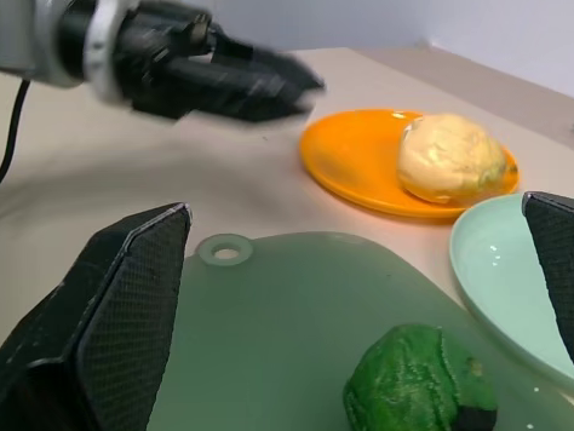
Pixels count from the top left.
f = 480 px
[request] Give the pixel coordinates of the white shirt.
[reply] I can't see the white shirt here.
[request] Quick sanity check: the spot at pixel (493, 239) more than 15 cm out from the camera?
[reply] Yes.
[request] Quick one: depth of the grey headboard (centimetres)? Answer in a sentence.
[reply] No grey headboard in view, so I can't say.
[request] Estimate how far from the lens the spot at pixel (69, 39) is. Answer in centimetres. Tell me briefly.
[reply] 26.6 cm from the camera.
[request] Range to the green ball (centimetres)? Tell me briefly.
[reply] Roughly 17.2 cm.
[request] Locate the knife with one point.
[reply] I can't answer that: there isn't a knife in the photo.
